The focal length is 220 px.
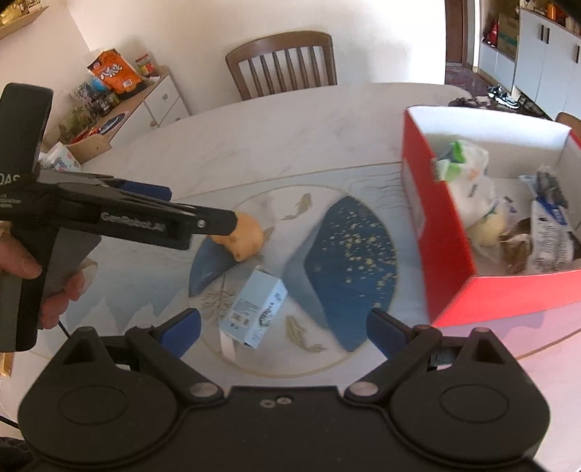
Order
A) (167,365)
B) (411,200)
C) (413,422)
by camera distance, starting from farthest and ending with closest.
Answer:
(411,200) > (167,365) > (413,422)

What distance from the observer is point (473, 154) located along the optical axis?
0.18m

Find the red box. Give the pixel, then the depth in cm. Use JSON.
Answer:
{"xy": [436, 225], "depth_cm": 17.1}

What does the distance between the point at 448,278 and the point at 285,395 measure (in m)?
0.16

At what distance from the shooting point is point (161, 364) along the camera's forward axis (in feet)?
0.19

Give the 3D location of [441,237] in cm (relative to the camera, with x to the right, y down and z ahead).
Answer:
(12.9, 0.0, 16.2)

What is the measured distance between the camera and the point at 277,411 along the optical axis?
0.148ft

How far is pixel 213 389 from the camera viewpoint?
0.05m

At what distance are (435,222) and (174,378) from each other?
214mm

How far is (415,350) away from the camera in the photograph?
6.8 cm

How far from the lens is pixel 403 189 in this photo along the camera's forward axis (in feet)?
0.90

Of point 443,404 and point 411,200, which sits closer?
point 443,404

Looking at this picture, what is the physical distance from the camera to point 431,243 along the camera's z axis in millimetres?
186

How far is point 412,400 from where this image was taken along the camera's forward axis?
0.141 feet

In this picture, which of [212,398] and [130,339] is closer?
[212,398]

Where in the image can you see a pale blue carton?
(254, 309)

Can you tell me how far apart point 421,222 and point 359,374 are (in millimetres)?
169

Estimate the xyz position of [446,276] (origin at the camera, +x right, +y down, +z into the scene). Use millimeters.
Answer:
(127, 31, 149)
